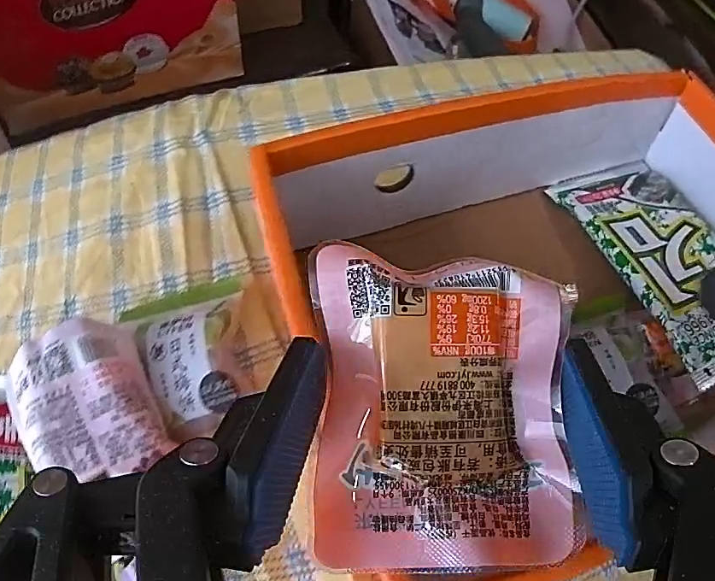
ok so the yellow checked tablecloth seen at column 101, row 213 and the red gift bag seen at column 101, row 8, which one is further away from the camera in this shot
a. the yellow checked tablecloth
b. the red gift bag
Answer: b. the red gift bag
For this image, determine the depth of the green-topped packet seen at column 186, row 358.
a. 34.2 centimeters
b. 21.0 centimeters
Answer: b. 21.0 centimeters
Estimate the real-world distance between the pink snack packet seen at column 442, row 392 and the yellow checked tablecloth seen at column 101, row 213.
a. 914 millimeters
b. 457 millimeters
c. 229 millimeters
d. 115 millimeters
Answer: c. 229 millimeters
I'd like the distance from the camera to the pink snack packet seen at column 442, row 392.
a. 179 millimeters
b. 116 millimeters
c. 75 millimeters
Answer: b. 116 millimeters
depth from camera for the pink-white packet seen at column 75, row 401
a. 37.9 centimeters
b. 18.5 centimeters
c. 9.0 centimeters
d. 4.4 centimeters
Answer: b. 18.5 centimeters
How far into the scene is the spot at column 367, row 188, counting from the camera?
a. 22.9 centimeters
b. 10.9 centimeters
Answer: a. 22.9 centimeters
